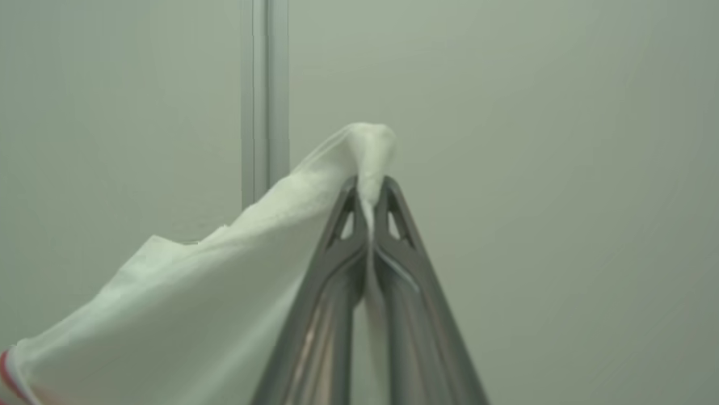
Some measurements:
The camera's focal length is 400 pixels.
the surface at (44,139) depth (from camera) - 0.619 m.
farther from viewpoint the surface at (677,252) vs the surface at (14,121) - The surface at (14,121).
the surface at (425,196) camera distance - 0.530 m.
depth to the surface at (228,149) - 0.572 m.
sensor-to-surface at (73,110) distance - 0.610 m.
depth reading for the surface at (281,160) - 0.571 m.
